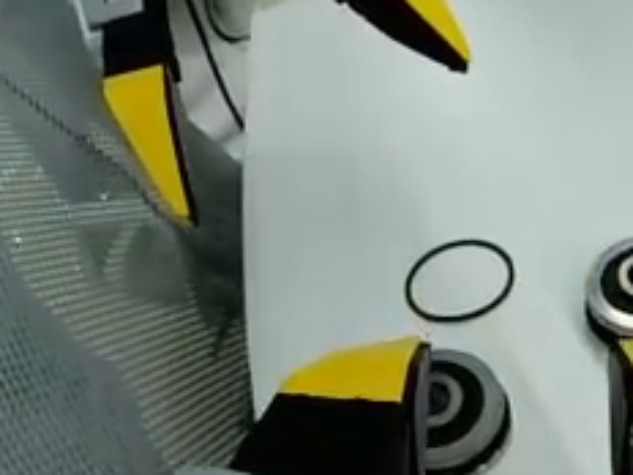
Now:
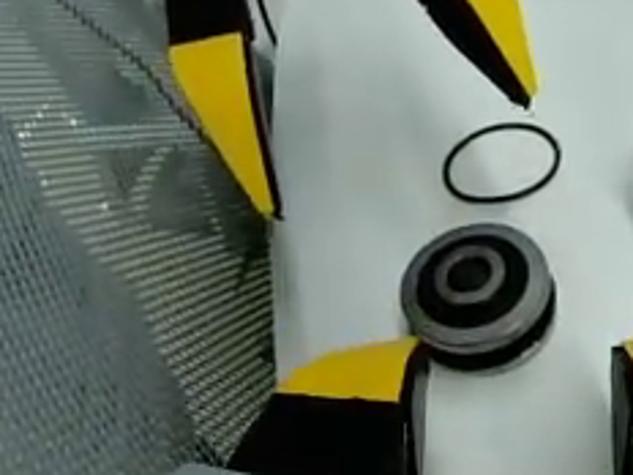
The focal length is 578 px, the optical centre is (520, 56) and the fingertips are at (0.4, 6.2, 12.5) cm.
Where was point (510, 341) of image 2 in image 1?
[471, 457]
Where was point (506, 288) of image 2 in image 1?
[465, 410]
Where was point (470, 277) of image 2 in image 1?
[436, 399]
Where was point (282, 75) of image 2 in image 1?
[254, 160]
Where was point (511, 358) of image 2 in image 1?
[474, 469]
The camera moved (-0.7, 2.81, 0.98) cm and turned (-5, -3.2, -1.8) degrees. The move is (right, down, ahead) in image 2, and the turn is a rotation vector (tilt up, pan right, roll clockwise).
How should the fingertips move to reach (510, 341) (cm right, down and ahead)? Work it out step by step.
Same point in image 1: (471, 457)
Lens distortion: too large to triangulate
Estimated depth ≈ 13.2 cm
Right of the camera ≈ -0.3 cm
Down from the camera ≈ 7.1 cm
From the fingertips = (right, down, depth) − fingertips = (-0.3, 7.1, 13.2) − (0.4, 6.2, 12.5) = (-0.7, 0.9, 0.7) cm
Between the fingers? maybe
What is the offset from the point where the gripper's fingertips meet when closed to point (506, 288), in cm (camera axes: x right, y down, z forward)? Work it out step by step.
Same point in image 1: (465, 410)
Lens distortion: too large to triangulate
Estimated depth ≈ 14.3 cm
Right of the camera ≈ -0.4 cm
Down from the camera ≈ 6.1 cm
From the fingertips = (right, down, depth) − fingertips = (-0.4, 6.1, 14.3) − (0.4, 6.2, 12.5) = (-0.8, -0.1, 1.8) cm
Between the fingers? no
